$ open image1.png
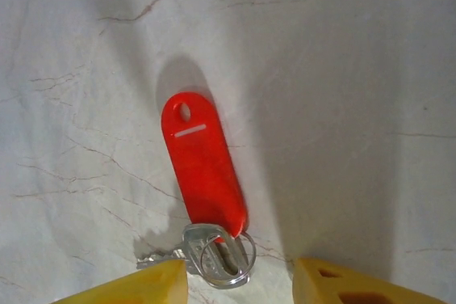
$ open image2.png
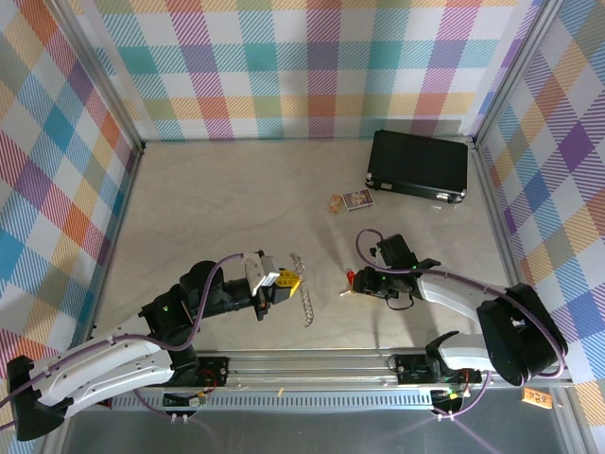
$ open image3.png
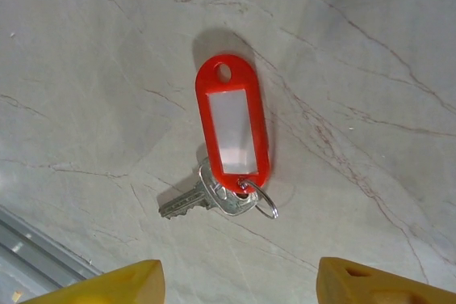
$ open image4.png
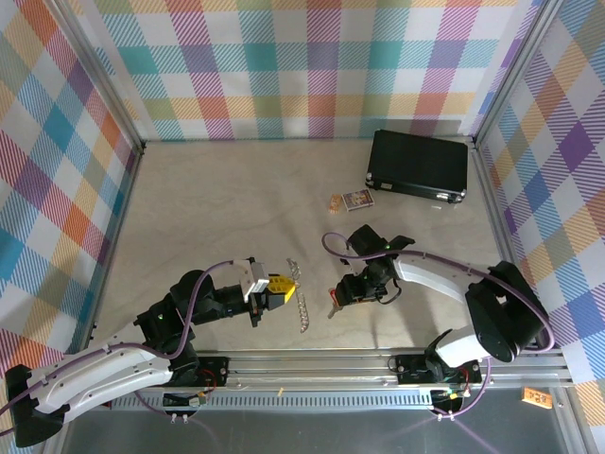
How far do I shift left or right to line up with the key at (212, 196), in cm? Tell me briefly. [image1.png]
Roughly 0.8 centimetres to the left for the key at (212, 196).
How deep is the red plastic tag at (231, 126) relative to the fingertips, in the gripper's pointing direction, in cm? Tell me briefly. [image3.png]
I'd say 3.7 centimetres.
